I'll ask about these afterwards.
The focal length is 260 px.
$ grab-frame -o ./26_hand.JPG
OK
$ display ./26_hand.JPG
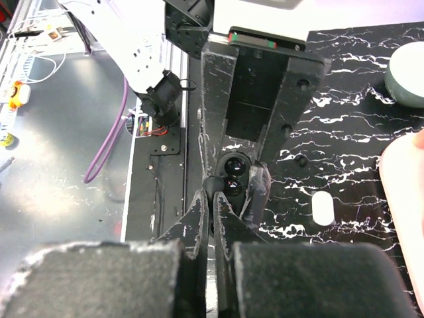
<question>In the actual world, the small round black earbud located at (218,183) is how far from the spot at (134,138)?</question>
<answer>Roughly 20.6 inches.</answer>
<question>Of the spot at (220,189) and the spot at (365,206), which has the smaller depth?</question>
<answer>The nearer one is the spot at (220,189).</answer>
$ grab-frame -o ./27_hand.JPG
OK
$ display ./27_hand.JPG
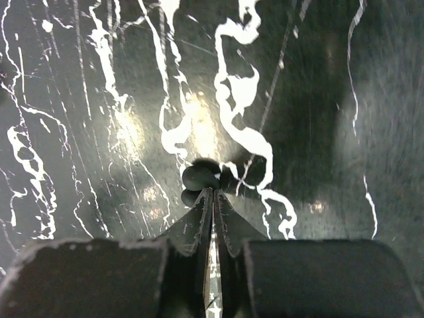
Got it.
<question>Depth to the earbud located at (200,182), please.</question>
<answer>Roughly 5.9 inches from the viewpoint.</answer>
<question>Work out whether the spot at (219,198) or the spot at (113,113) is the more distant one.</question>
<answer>It's the spot at (113,113).</answer>
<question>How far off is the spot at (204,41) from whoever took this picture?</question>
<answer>About 5.2 inches from the camera.</answer>
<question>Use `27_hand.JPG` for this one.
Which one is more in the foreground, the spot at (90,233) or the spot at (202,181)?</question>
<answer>Going with the spot at (202,181).</answer>
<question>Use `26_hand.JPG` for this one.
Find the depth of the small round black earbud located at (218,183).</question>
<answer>Around 5.8 inches.</answer>
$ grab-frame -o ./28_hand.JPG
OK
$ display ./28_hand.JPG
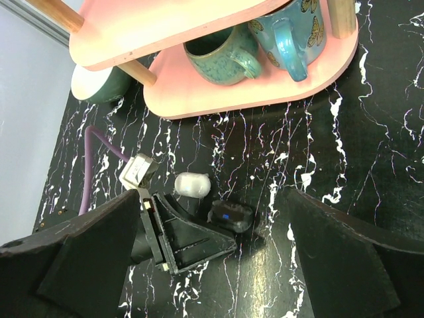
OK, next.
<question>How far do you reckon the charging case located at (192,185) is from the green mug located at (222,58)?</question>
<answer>Best guess: 7.8 inches.</answer>
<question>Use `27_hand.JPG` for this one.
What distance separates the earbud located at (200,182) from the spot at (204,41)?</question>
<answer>approx 3.0 inches</answer>
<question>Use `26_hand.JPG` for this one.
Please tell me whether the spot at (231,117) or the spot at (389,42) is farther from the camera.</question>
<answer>The more distant is the spot at (389,42).</answer>
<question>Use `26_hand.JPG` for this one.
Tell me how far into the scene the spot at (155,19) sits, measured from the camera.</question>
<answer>29.0 inches, roughly.</answer>
